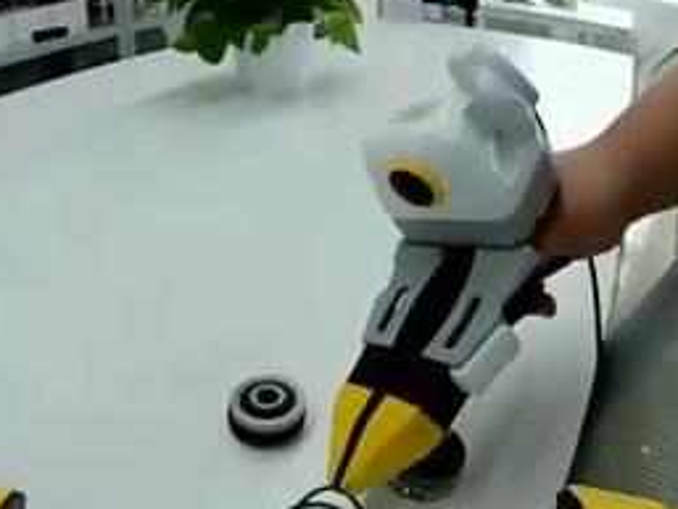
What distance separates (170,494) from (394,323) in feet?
0.472

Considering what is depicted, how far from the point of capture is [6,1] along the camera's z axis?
7.485ft

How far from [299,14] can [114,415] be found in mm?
747

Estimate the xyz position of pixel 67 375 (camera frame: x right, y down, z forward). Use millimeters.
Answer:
(-176, 80, 329)

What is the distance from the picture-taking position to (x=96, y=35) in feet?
7.350

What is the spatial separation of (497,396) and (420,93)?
730mm

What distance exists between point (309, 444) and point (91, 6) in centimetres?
291.1

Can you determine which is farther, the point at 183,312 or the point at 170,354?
the point at 183,312

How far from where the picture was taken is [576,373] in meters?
0.344

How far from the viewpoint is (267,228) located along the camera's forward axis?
510 mm

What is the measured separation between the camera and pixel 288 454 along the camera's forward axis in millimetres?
287

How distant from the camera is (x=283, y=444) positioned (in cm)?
29.3

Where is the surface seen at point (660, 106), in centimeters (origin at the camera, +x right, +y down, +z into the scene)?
(17.8, -7.9, 26.3)

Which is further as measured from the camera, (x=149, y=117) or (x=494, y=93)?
(x=149, y=117)

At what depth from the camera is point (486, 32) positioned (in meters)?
1.720

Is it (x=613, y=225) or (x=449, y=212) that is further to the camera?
(x=613, y=225)

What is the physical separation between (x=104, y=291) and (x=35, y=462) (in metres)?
0.173

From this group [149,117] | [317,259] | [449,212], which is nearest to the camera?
[449,212]

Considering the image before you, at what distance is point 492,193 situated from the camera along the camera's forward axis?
0.740 feet

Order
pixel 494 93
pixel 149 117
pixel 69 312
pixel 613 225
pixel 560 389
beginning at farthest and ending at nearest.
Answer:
pixel 149 117 > pixel 69 312 > pixel 560 389 > pixel 613 225 > pixel 494 93

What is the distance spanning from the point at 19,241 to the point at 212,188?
212 mm

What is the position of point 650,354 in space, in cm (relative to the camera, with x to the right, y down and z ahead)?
(21.4, 6.9, 33.8)

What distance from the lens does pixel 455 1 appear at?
2002mm
